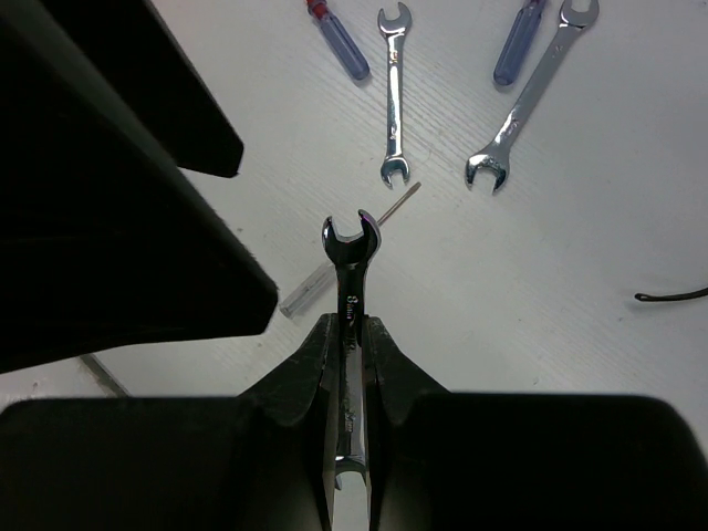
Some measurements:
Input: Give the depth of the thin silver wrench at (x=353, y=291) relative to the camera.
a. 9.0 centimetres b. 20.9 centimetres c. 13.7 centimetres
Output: c.
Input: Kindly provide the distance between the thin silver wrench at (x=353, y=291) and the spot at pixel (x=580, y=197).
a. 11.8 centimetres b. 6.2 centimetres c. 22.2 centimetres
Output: c.
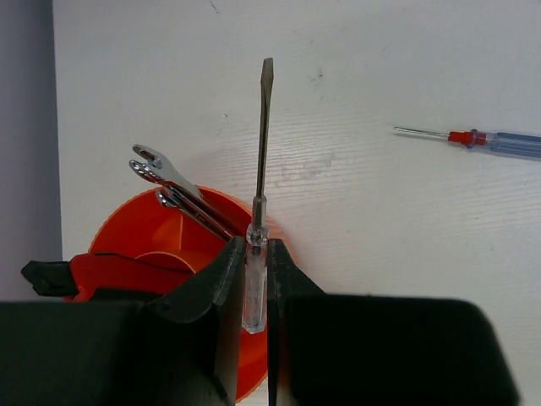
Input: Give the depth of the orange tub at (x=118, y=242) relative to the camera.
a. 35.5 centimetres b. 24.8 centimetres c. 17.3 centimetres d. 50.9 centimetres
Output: b.
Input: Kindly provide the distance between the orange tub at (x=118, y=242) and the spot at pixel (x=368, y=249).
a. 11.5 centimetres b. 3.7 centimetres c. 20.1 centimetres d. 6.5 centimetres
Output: c.
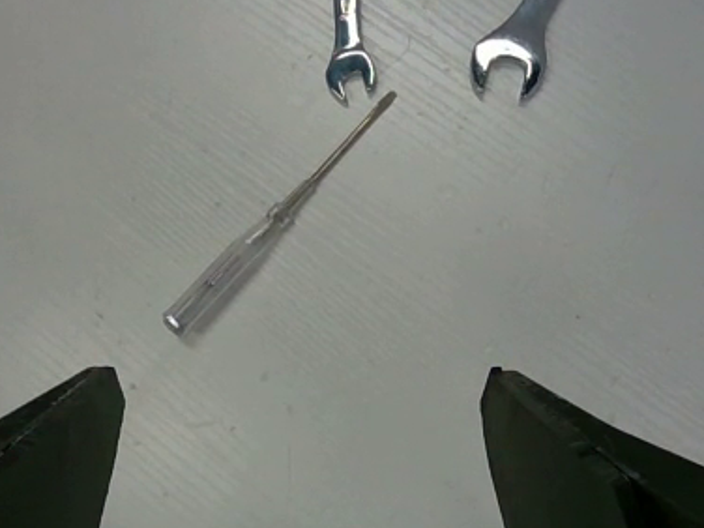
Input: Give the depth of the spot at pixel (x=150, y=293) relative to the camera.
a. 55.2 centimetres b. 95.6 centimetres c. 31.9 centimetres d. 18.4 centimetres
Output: c.
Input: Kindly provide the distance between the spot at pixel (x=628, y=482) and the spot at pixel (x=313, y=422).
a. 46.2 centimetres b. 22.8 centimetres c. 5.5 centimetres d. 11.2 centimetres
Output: b.
